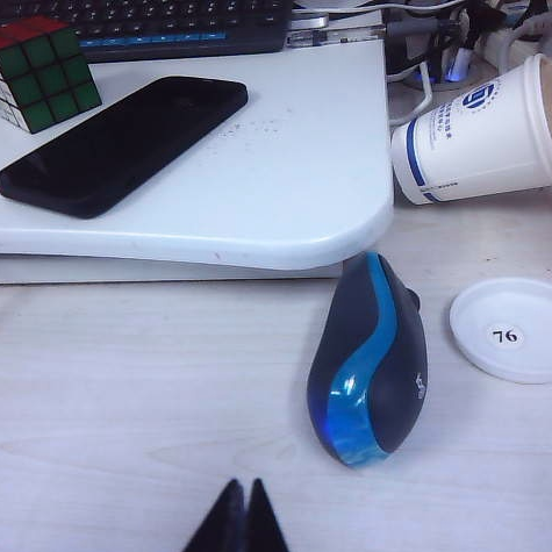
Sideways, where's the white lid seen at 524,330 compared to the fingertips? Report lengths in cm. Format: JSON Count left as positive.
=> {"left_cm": -12.0}
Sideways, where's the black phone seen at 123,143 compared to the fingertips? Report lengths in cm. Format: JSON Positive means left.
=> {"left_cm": 10.4}
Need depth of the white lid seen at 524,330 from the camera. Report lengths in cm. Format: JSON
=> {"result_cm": 26.8}
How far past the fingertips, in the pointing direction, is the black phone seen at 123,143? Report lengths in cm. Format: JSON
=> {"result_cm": 25.7}
